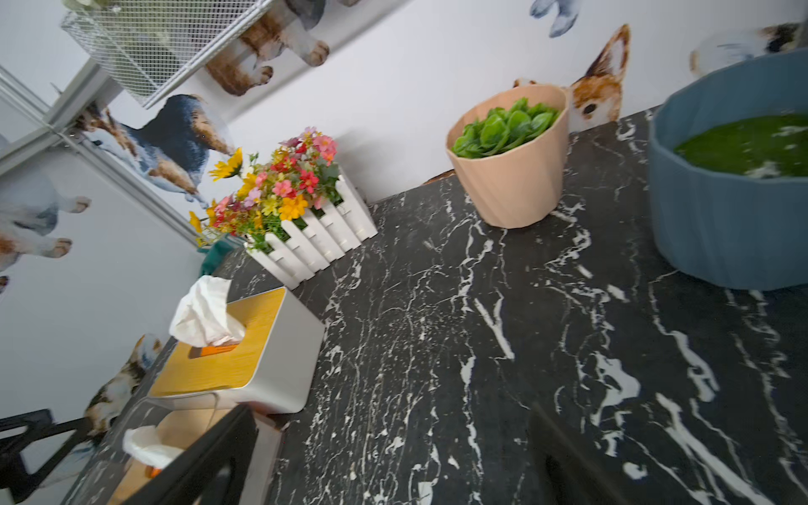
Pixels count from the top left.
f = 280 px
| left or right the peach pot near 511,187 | right |
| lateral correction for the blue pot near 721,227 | right |
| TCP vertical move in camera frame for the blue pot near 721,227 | up |
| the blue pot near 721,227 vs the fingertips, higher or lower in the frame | higher |
